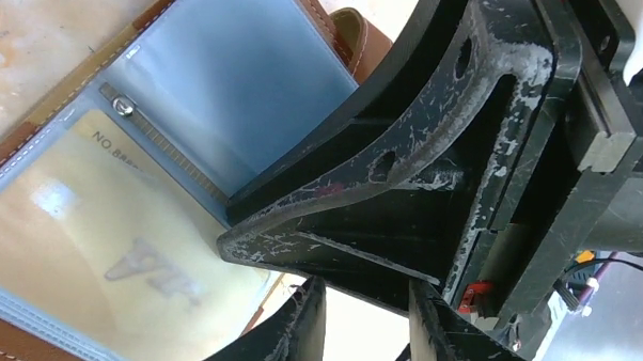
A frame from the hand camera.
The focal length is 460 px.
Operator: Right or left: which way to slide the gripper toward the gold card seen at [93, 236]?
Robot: left
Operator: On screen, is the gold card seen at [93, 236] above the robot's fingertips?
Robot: yes
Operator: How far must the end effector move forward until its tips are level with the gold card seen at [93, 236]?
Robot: 11 mm
